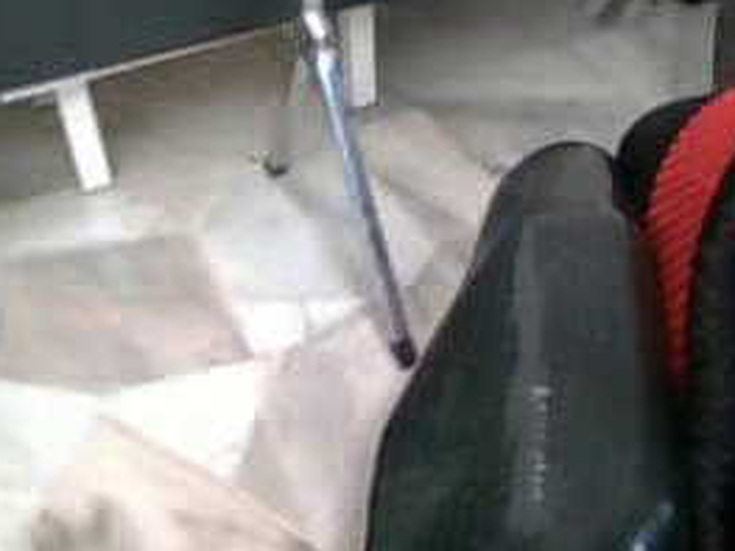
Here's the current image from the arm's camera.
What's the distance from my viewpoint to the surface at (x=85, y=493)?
It's 1.113 m away.
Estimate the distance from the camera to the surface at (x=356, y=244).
The depth is 1.369 m.
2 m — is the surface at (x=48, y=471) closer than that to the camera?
Yep
